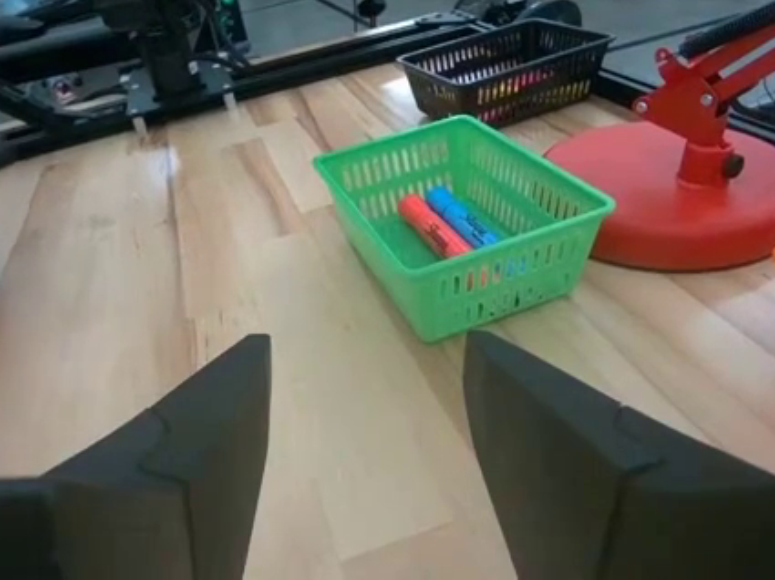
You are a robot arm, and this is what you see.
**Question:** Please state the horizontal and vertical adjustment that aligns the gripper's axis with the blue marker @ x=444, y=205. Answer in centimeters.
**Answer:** It's 7.2 centimeters right and 4.8 centimeters down.

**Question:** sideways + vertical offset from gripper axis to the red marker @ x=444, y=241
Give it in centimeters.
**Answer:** Go 6.5 centimeters right and 5.9 centimeters down.

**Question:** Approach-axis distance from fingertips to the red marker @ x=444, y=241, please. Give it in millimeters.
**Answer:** Close to 233 millimeters.

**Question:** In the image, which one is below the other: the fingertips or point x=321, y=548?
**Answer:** Point x=321, y=548 appears below the fingertips in the image.

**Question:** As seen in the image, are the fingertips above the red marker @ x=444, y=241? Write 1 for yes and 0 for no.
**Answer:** 0.

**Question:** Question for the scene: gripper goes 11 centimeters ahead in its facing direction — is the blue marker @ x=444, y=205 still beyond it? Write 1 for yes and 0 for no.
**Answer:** 1

